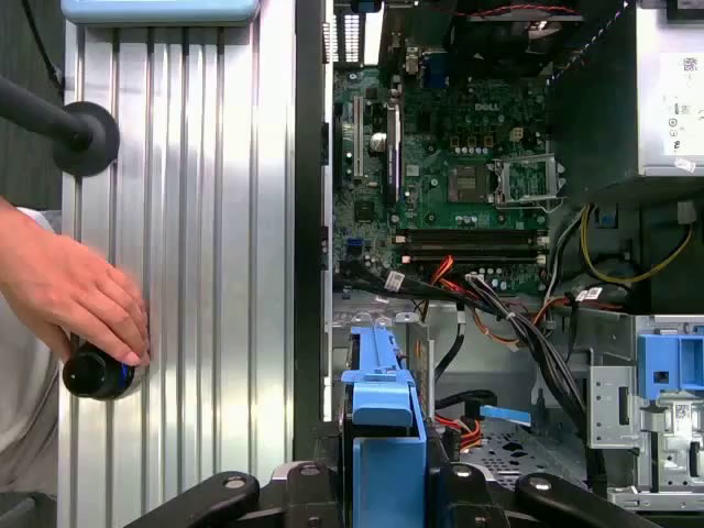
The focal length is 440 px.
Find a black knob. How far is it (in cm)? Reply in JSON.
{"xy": [97, 374], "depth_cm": 43.0}
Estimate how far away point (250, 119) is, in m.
0.49
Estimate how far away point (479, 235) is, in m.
0.46
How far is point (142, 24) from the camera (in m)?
0.49
